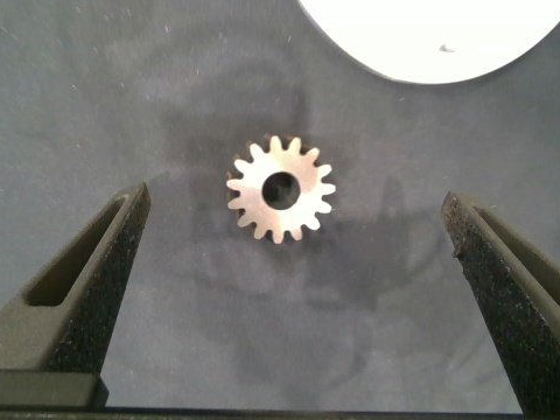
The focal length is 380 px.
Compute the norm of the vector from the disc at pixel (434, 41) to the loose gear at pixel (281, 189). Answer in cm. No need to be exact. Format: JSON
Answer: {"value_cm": 9}
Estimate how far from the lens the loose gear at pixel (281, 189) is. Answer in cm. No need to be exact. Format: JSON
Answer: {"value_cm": 16}
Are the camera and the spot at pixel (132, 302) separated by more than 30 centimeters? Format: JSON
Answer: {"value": false}
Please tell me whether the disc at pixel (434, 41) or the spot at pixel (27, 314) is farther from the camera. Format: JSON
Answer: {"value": "disc at pixel (434, 41)"}
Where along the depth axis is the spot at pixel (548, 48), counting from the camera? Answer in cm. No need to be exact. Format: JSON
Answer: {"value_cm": 18}
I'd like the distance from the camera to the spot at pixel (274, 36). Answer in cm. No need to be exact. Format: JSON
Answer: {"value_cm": 15}
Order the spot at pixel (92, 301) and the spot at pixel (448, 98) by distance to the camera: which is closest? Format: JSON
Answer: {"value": "spot at pixel (92, 301)"}
